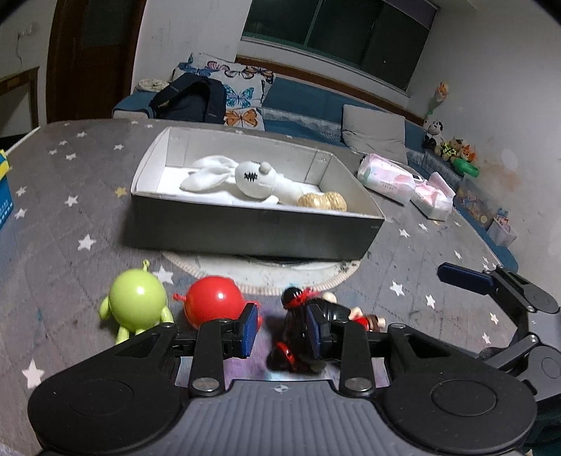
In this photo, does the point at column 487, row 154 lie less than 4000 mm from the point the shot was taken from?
Yes
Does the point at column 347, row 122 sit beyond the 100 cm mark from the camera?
Yes
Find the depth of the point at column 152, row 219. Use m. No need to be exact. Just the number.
0.23
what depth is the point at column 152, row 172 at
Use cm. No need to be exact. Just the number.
29
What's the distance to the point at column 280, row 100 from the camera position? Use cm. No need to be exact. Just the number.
172
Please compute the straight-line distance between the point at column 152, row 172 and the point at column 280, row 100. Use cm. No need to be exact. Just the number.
175
